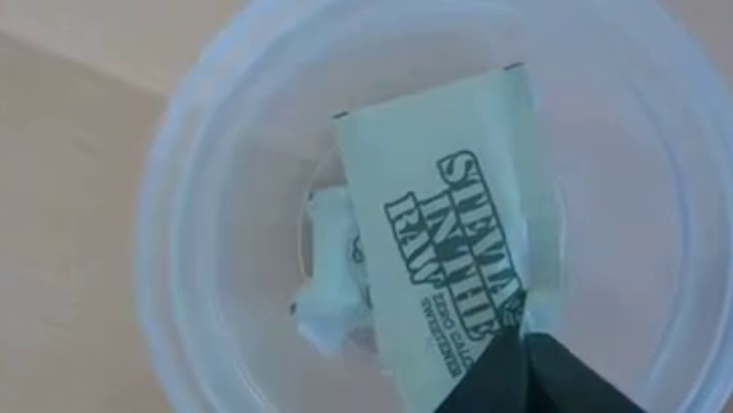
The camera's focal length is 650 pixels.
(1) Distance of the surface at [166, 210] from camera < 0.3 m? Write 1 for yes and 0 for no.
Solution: 1
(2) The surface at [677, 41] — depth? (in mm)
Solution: about 157 mm
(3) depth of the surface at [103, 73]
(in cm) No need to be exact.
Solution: about 16 cm
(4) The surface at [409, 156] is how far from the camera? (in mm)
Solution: about 119 mm
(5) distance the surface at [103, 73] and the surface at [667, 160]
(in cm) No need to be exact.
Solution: about 14 cm
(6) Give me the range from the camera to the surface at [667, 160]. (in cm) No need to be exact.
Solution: about 16 cm
